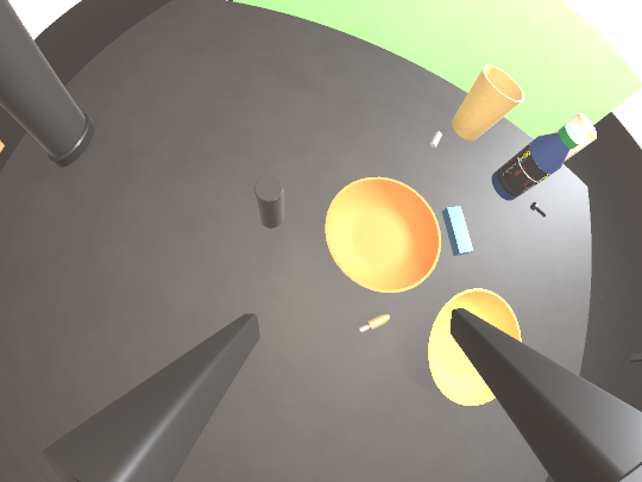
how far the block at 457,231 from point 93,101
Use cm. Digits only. 59.7
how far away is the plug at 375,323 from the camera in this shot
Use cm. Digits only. 27.3
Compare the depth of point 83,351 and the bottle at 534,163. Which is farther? bottle at 534,163
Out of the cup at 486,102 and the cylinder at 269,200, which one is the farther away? cup
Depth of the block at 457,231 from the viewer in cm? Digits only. 31.3
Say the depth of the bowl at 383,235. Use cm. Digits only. 31.1
